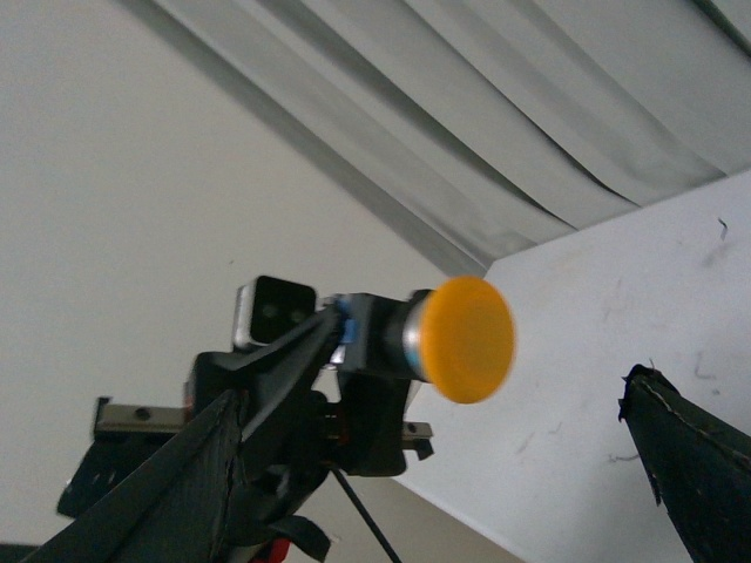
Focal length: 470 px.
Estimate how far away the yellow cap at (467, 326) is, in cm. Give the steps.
True size: about 3.5 cm
Edge pixels: (467, 276), (467, 402)
Size in the image = 402 - 276 = 126 px
Distance from the camera = focal length * true size / size in the image = 470 * 3.5 / 126 = 13.1 cm
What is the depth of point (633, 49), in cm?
45.1
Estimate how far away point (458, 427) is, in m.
0.694
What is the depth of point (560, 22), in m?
0.463
